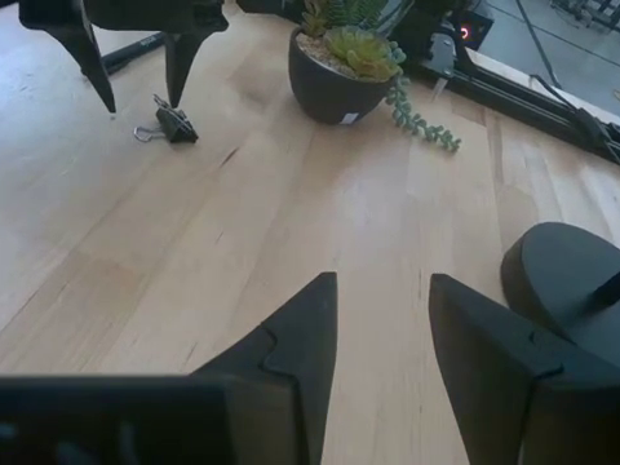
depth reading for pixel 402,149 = 0.406 m
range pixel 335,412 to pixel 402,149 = 0.269 m
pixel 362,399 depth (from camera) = 0.227 m
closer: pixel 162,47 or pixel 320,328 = pixel 320,328
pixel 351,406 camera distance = 0.223 m
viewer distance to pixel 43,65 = 0.338 m
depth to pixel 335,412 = 0.219 m
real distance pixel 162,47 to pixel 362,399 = 0.360 m
